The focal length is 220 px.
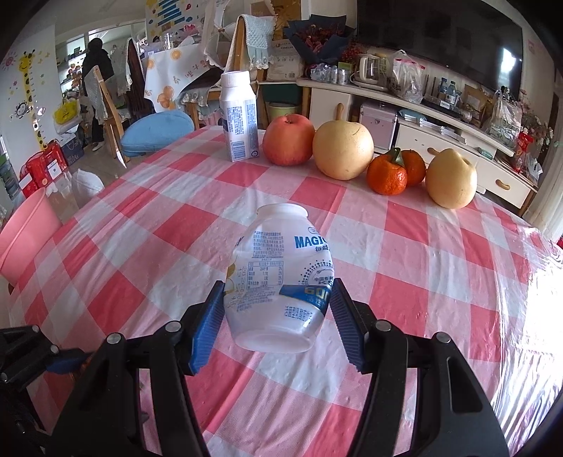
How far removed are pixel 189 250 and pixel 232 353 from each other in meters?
0.108

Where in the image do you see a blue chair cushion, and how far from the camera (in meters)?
[156, 132], 0.587 meters

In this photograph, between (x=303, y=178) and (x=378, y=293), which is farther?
(x=303, y=178)

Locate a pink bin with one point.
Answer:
[27, 239]

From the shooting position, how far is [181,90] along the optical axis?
105.1cm

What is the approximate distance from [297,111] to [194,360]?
1.528 meters

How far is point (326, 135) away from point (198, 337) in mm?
245

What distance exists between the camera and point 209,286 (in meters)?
0.168

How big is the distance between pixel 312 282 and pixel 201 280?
0.107 metres

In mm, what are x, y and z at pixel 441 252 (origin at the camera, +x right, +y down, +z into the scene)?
(177, 25, 184)

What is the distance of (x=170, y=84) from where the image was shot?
38.25 inches

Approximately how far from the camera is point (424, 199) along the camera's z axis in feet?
0.809

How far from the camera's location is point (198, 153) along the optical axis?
0.347m

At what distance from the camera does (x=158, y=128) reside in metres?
0.588

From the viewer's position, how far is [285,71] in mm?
1191

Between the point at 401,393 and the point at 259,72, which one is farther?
the point at 259,72

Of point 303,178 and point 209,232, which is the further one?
point 303,178

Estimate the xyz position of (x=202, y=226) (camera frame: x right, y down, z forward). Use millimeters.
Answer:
(-80, -3, 218)

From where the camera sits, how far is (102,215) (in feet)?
0.781
